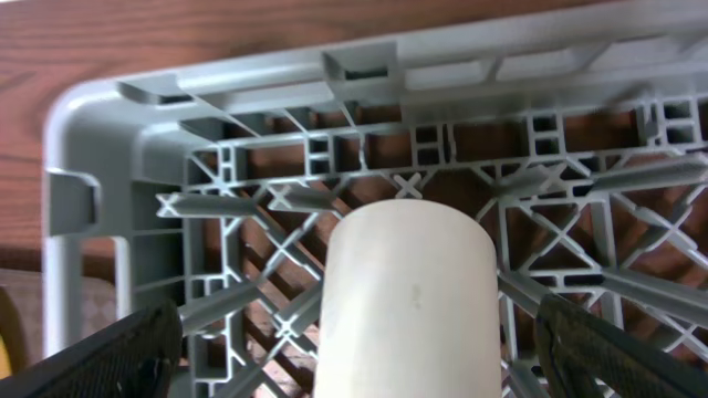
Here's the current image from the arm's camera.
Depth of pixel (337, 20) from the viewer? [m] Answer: That's 0.252 meters.
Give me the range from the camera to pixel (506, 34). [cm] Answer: It's about 13.2 centimeters away.
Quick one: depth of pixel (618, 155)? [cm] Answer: Looks like 19.7 centimeters.
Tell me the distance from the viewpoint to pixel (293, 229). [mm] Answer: About 241 millimeters from the camera.
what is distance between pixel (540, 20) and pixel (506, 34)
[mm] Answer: About 12 millimeters, straight-line.
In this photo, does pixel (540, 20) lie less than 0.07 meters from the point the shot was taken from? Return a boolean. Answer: False
